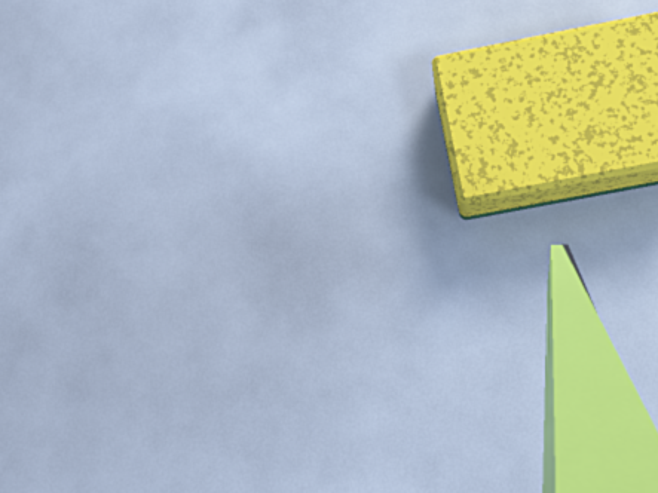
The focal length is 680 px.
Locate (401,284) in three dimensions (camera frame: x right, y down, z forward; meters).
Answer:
(0.029, 0.015, 0.271)

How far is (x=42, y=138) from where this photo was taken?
1.032ft

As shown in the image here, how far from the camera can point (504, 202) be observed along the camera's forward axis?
24.9cm

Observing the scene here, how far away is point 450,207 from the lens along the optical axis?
0.894 ft

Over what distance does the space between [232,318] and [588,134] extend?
0.512 ft

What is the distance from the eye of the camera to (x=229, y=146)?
0.296 meters

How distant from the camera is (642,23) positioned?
9.44 inches

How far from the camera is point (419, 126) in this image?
11.07 inches

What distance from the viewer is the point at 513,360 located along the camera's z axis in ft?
0.844

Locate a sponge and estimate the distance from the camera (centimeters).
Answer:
(569, 115), 23.9 centimeters

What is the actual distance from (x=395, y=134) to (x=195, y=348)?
0.391 feet

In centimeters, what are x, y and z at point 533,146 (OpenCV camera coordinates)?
(7.4, -3.6, 24.0)

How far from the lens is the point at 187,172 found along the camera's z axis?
29.8cm
